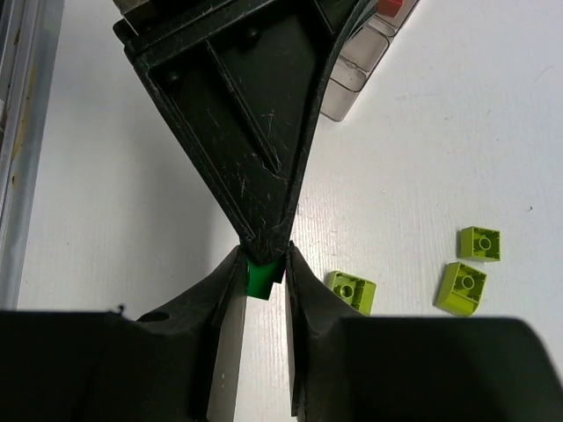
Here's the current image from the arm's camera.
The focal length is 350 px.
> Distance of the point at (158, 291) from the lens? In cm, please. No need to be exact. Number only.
32
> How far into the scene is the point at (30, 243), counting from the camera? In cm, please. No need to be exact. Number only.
32
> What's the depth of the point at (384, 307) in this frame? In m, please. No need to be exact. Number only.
0.35
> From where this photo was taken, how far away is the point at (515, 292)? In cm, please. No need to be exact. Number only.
37
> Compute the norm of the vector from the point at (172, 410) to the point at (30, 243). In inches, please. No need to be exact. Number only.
13
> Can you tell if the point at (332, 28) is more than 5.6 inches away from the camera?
No.
